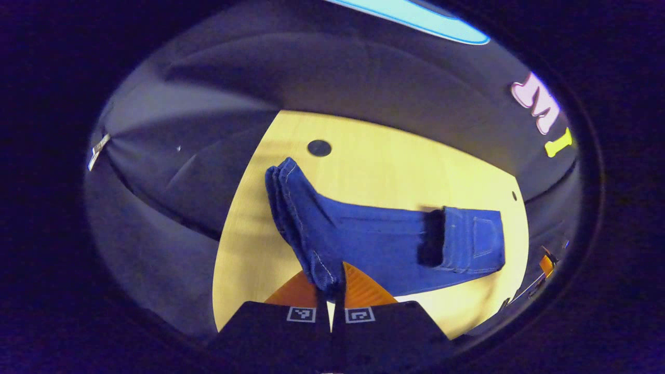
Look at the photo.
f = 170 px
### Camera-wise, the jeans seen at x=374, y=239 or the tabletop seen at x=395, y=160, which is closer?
The jeans.

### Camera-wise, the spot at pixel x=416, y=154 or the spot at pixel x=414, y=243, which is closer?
The spot at pixel x=414, y=243.

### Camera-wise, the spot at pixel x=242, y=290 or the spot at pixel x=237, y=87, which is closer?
The spot at pixel x=242, y=290.

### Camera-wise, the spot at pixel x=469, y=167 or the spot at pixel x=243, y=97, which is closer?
The spot at pixel x=243, y=97.

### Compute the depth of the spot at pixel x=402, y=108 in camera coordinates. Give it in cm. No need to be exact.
~32 centimeters.

